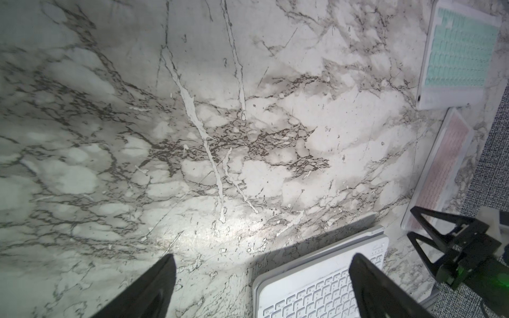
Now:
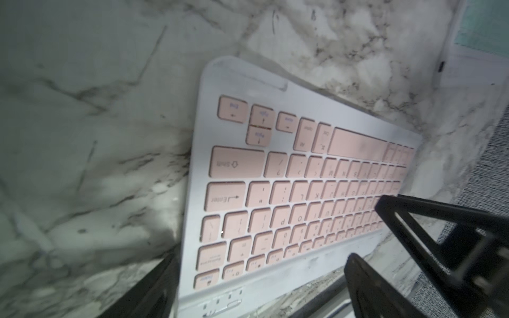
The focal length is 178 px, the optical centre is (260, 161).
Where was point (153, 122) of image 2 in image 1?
[285, 63]
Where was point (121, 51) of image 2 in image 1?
[282, 35]
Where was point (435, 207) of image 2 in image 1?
moved
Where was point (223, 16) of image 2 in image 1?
[314, 26]
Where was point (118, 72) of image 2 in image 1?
[280, 42]
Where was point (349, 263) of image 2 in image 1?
on the gripper
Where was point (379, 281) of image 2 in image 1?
on the gripper
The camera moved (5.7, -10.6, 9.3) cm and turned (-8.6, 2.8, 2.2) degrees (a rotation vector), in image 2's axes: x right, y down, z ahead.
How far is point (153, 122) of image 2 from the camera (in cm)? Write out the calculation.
In image 1: (285, 63)
Lens distortion: small, but non-square pixels can throw off triangulation
Depth ≈ 7.3 cm
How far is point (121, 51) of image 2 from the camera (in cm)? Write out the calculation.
In image 1: (282, 35)
Lens distortion: small, but non-square pixels can throw off triangulation
Depth ≈ 6.2 cm
